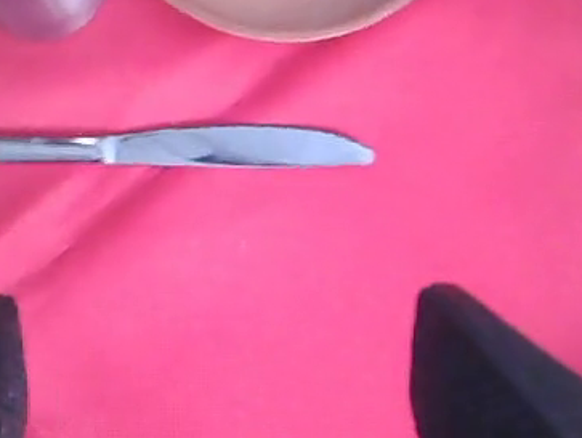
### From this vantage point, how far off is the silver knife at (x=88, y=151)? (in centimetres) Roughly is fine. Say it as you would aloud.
Thirty centimetres

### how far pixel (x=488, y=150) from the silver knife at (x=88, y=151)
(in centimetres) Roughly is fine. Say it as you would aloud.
Sixteen centimetres

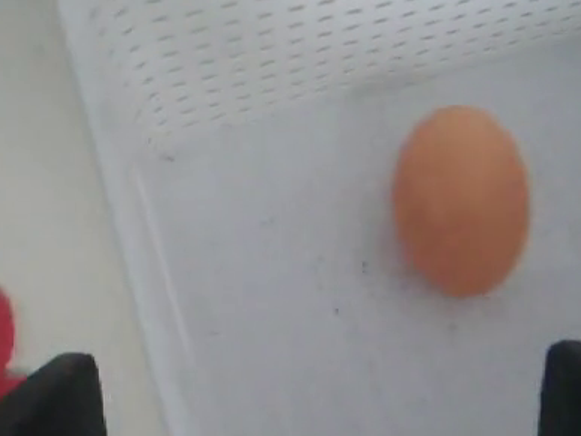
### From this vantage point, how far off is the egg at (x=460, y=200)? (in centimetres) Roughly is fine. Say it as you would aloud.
Twenty-two centimetres

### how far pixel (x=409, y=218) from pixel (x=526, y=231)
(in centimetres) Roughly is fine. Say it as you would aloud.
Four centimetres

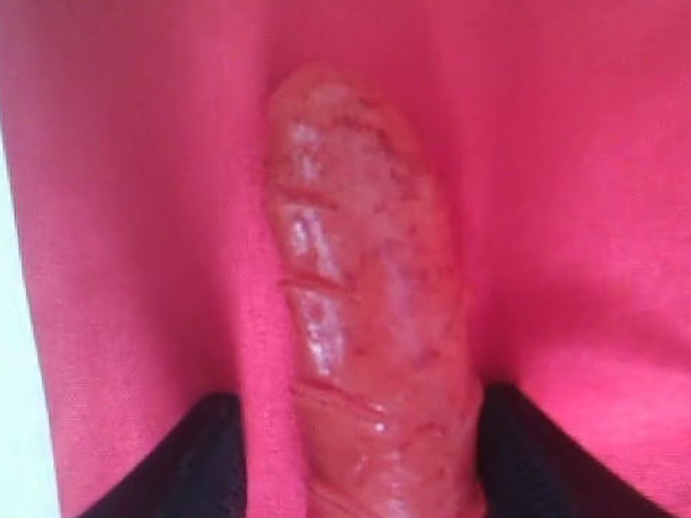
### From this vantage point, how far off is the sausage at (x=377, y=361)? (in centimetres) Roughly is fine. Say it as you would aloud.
Ten centimetres

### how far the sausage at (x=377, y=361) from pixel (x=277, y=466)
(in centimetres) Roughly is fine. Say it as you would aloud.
Four centimetres

